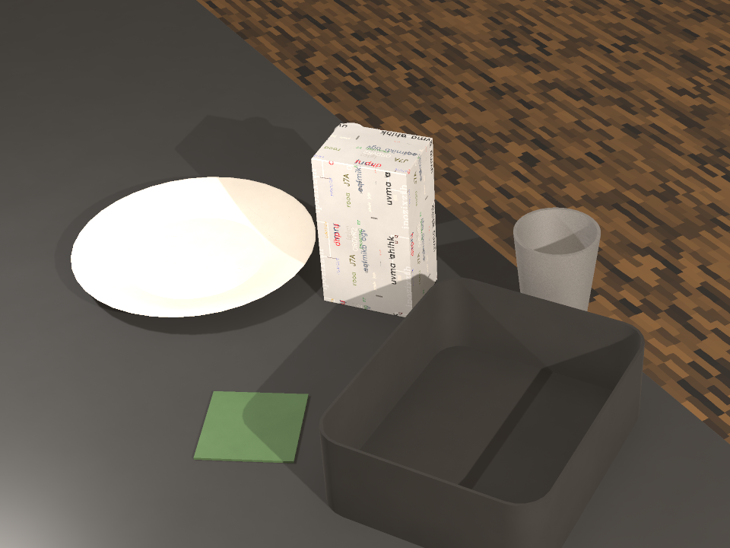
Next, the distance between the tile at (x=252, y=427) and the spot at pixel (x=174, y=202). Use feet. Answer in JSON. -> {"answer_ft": 1.2}
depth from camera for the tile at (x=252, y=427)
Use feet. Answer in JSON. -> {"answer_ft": 4.0}
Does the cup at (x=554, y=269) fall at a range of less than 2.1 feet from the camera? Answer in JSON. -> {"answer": false}
